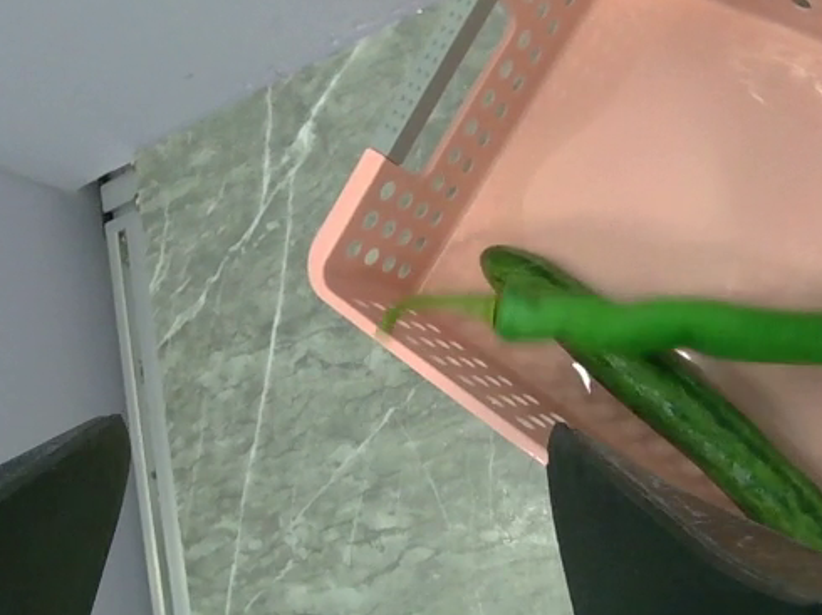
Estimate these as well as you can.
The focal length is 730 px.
Input: How much further along its pointing direction must the tool tip go to reach the level of the pink basket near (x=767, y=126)? Give it in cm.
Output: Approximately 19.1 cm.
Input: What forward distance along the gripper's axis separates the fingertips from the green cucumber near (x=653, y=382)? Give it in cm.
Output: Approximately 9.6 cm.
Input: How far is the green cucumber near (x=653, y=382) displaced sideways from the gripper fingers? Give it in cm.
Output: Right by 12.1 cm.
Input: Sideways adjustment for the pink basket? Give it in cm.
Output: Right by 17.6 cm.
